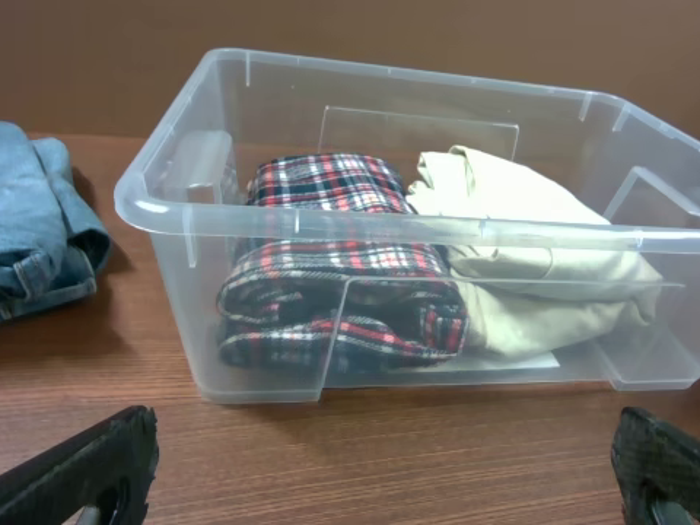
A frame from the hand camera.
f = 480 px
Along the camera's viewing axis, the spot at (21,105) is 54.3 cm out.
The distance from the spot at (99,267) to the spot at (191,253) is 19.0 cm.
Going straight from the spot at (394,70) to the spot at (684,407) covers 34.7 cm.
From the viewpoint of this photo, the spot at (684,407) is 30.3 cm away.
Looking through the camera, the spot at (99,267) is about 35.7 cm away.
From the lens, the spot at (394,70) is about 41.5 cm away.
Judging by eye, the spot at (283,85) is 41.4 cm from the camera.
